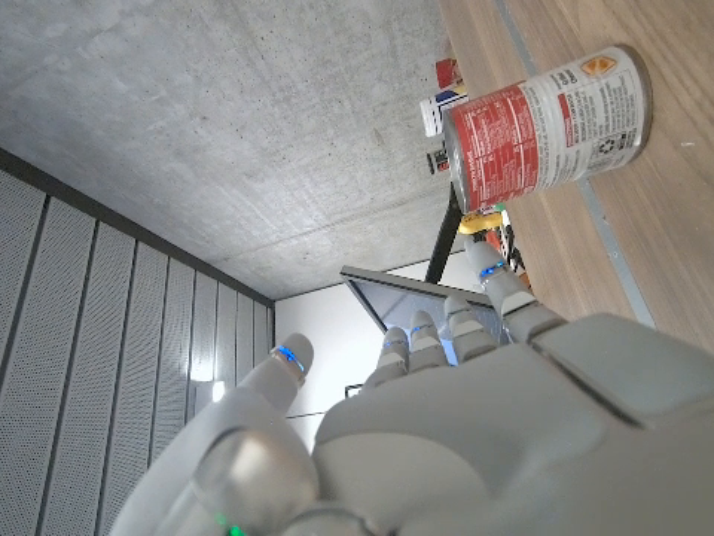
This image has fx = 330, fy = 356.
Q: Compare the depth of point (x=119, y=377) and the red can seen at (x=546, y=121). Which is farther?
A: point (x=119, y=377)
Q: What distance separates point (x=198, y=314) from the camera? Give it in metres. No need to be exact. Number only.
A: 1.93
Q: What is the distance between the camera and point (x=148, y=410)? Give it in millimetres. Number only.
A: 1486
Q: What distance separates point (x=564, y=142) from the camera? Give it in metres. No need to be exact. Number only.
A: 0.19
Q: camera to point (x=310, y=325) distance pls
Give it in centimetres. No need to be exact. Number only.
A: 259
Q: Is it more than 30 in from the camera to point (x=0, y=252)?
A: yes
